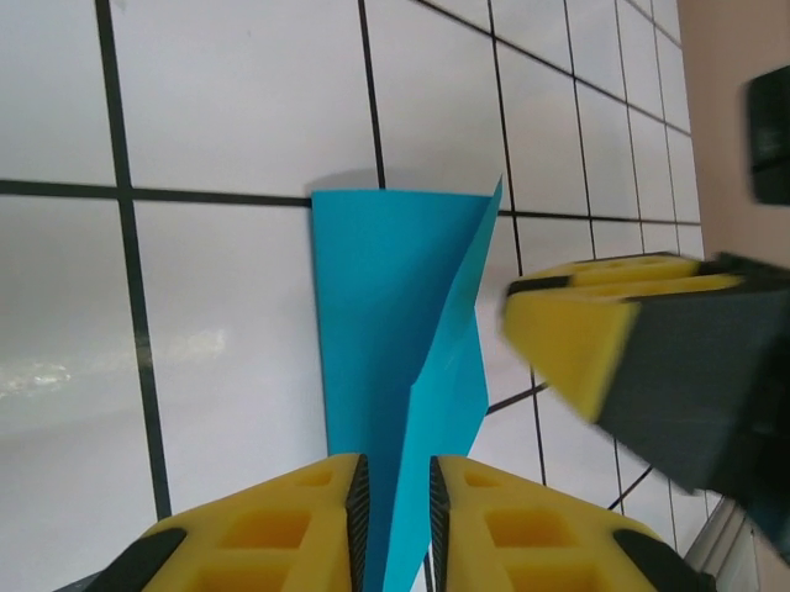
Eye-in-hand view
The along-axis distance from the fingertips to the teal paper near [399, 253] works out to 4.2 in.
